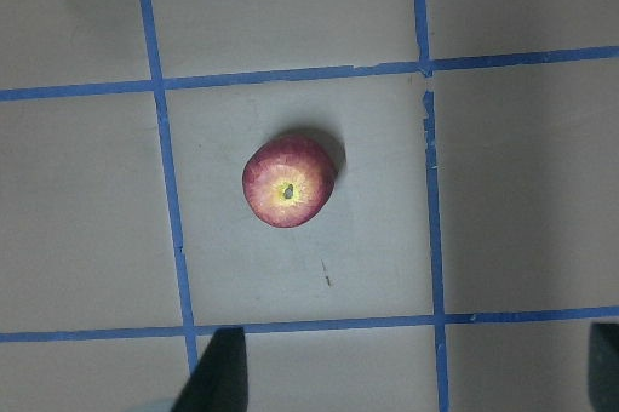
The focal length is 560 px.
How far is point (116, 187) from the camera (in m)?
0.52
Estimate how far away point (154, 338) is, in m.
0.55
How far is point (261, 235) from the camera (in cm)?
52.5
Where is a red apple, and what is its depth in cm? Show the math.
Pixel: (290, 172)
Endpoints: (254, 213), (321, 147)
Size in pixels = √((321 − 254)² + (213 − 147)²) = 94 px
Real size ≈ 7.7 cm
Depth = focal length × real size / size in pixels = 560 × 7.7 / 94 = 45.9 cm
